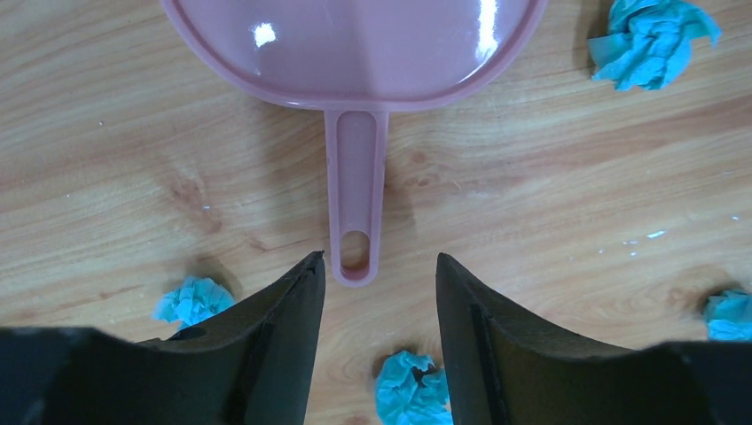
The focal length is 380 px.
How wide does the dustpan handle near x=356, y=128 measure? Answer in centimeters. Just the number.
2.2

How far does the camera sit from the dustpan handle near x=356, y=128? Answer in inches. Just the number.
5.6

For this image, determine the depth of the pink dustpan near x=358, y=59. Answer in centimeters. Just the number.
13.0

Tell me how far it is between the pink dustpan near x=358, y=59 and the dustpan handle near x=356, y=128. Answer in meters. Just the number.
0.024

